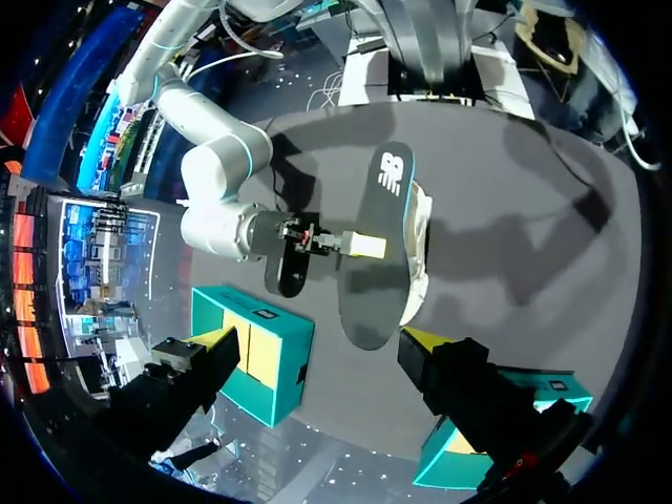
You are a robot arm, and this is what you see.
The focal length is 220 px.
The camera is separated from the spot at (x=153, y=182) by 1580 millimeters.
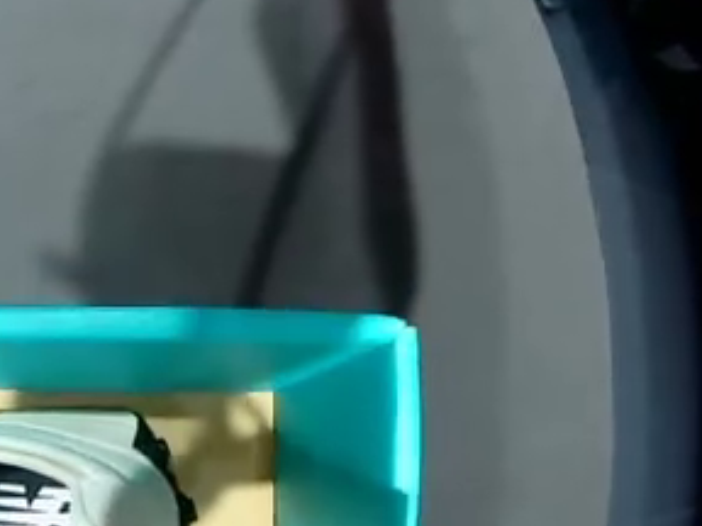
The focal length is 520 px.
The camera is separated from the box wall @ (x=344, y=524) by 165 millimeters.
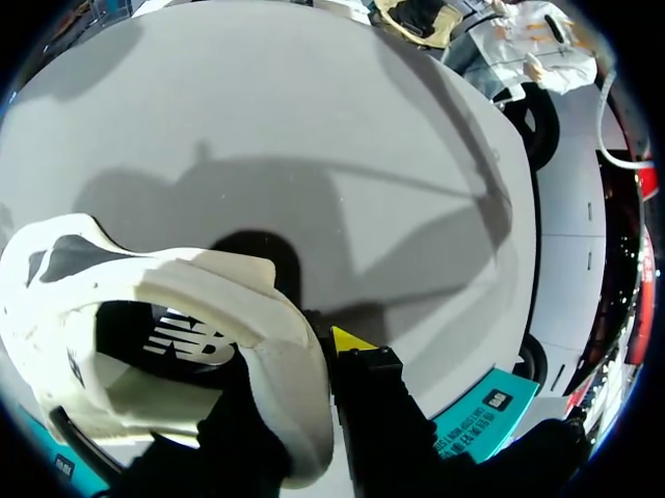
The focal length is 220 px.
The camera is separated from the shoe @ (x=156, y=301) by 60 millimeters.
